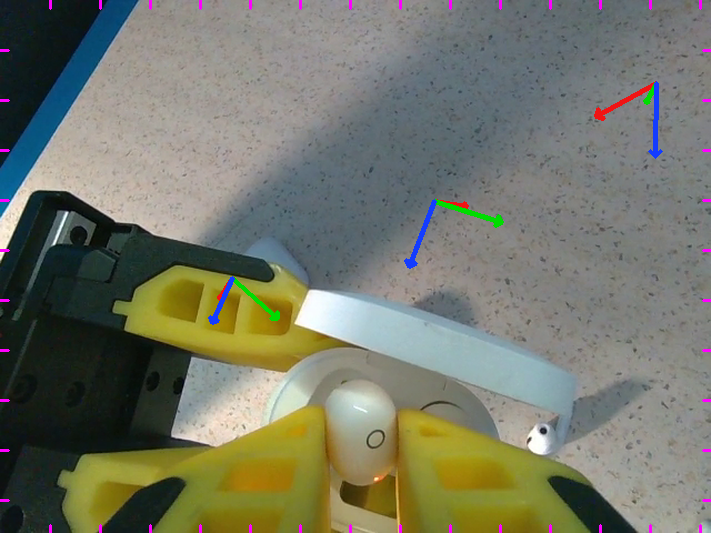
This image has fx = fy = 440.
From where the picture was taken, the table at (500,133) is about 31.8 cm away.
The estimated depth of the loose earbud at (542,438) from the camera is 23.7 cm.
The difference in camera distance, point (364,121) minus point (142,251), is 24.8 cm.
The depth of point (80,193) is 45.4 cm.
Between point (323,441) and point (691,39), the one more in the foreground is point (323,441).
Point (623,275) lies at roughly 26.4 cm from the camera.
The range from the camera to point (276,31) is 42.6 cm.
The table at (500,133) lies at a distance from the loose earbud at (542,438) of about 20.9 cm.
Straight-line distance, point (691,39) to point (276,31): 34.4 cm.
